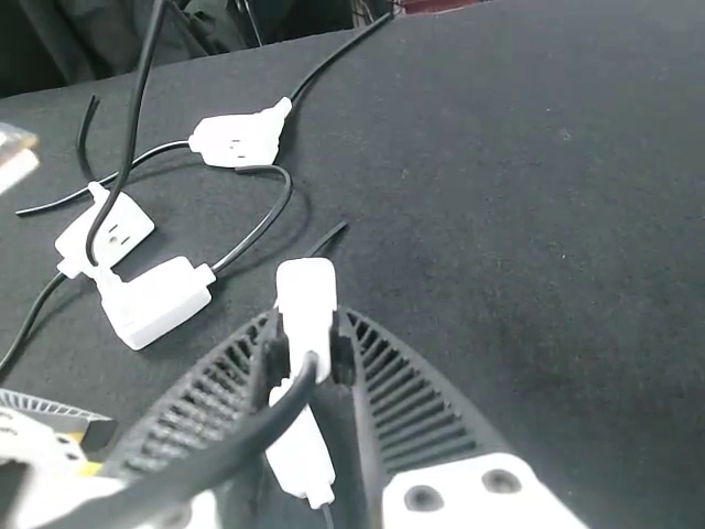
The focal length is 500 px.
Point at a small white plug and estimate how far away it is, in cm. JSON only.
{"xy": [306, 297], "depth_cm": 12.8}
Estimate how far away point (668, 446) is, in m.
0.192
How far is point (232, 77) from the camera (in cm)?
39.2
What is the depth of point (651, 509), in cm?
18.1
